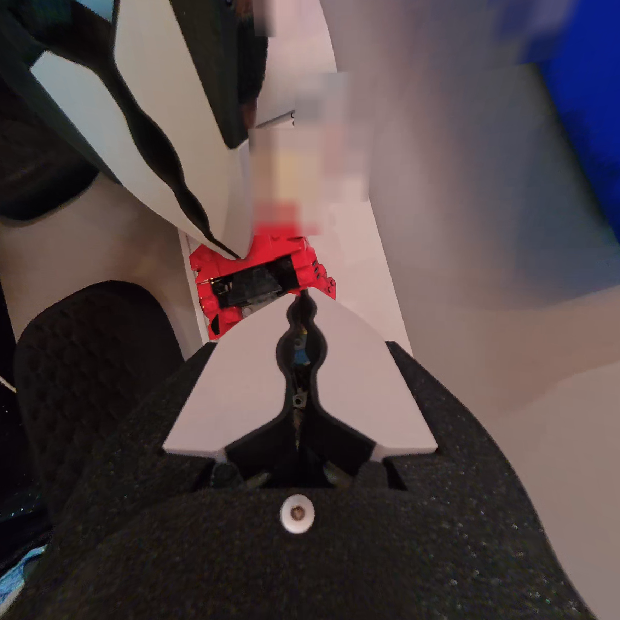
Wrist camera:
What distance separates the model located at column 209, row 271 from the camera, in centimetres?
15.7
I need to know: is the surface at column 308, row 277 nearer the camera than the surface at column 167, row 354 is? Return a boolean.
True
Give me the range from the camera to the surface at column 412, row 65. [centimetres]
17.2
